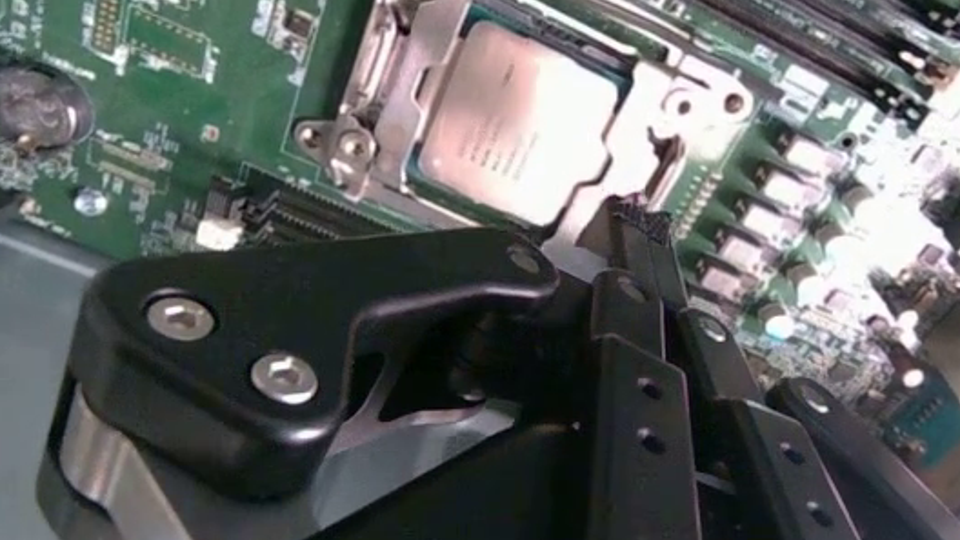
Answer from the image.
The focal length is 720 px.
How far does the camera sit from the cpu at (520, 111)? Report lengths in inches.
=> 7 in
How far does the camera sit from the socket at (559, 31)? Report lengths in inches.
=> 7 in
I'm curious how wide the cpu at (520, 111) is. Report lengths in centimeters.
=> 4 cm
